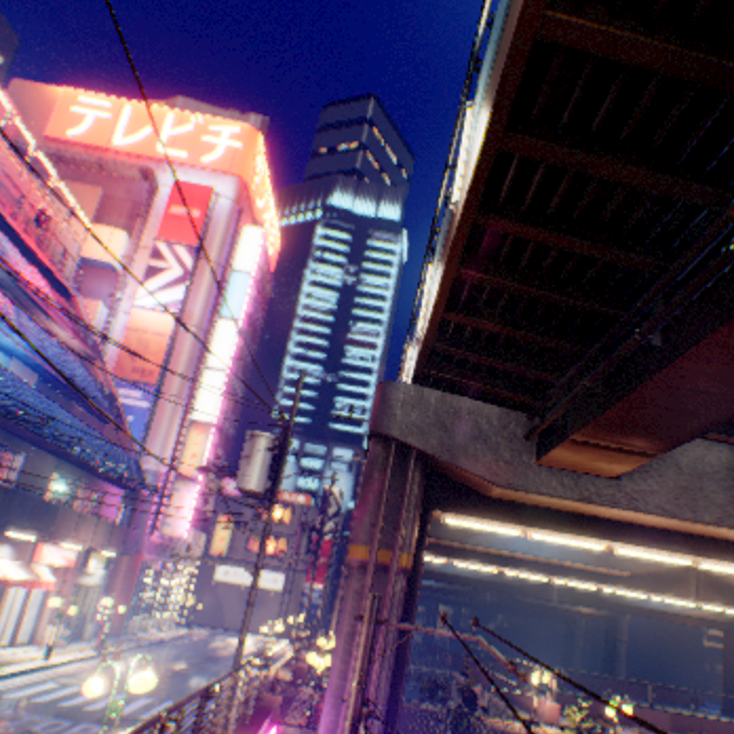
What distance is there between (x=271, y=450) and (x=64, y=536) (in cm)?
1207

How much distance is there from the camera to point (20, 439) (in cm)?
2414

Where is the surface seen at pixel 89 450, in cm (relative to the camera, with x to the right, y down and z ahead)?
(-1011, 313, 2555)

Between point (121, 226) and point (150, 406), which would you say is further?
point (121, 226)

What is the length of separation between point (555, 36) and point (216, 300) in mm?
38648

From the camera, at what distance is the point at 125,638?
120 feet

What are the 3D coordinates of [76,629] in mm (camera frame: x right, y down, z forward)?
(-13147, 12077, 31391)

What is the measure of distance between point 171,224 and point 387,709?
3450 centimetres

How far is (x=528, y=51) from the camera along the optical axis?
6955mm

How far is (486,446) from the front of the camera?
16.8 meters

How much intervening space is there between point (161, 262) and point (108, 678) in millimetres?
25239

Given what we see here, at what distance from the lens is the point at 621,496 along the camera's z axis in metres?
16.4

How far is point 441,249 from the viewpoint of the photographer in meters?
13.4

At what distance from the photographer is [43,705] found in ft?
60.7

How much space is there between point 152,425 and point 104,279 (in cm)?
988

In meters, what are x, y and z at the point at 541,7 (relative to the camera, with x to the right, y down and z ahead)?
(1.67, -3.39, 6.45)

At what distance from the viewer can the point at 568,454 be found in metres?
15.6

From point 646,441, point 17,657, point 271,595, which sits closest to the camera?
point 646,441

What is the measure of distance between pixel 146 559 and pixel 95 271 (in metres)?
17.9

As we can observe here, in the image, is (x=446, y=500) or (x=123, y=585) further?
(x=123, y=585)

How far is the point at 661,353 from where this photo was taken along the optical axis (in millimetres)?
10069

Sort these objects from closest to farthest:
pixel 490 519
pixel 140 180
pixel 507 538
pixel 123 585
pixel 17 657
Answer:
1. pixel 490 519
2. pixel 17 657
3. pixel 507 538
4. pixel 123 585
5. pixel 140 180

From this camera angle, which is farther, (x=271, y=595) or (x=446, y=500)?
(x=271, y=595)
